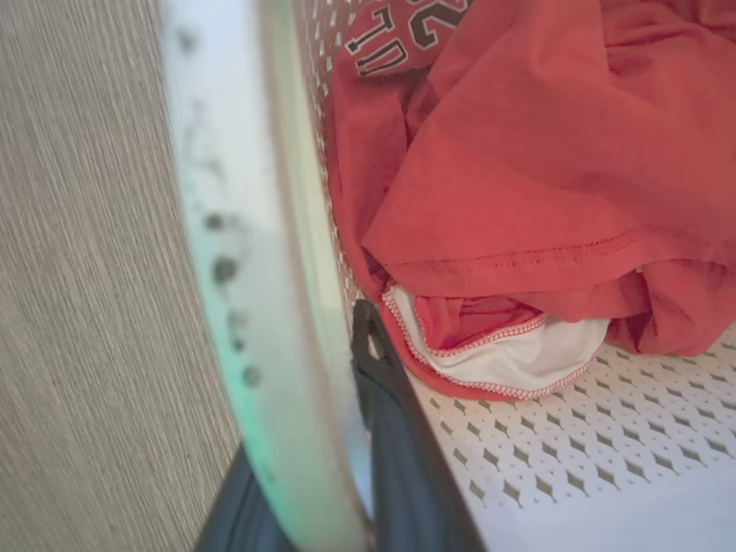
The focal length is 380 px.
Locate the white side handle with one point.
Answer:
(246,268)

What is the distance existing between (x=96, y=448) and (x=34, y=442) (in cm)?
3.7

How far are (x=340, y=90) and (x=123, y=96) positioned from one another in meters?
0.117

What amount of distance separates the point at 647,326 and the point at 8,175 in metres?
0.317

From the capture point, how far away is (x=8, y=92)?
6.45 inches

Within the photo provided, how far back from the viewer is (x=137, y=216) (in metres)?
0.189

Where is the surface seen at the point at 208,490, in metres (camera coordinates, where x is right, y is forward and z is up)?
(-0.101, 0.234, -0.136)

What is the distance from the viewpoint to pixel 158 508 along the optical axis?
0.234 m

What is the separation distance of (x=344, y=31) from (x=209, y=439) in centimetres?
23.0

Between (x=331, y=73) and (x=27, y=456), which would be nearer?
(x=331, y=73)

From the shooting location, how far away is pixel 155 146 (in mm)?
183

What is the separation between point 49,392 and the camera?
0.205 m

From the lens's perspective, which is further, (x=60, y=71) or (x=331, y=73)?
(x=60, y=71)

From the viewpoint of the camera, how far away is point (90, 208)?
0.602 ft

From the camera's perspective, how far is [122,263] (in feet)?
0.634

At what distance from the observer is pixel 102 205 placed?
0.184 meters

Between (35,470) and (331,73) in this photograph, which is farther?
(35,470)

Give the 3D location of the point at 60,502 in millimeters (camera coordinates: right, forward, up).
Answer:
(-196, 225, -145)
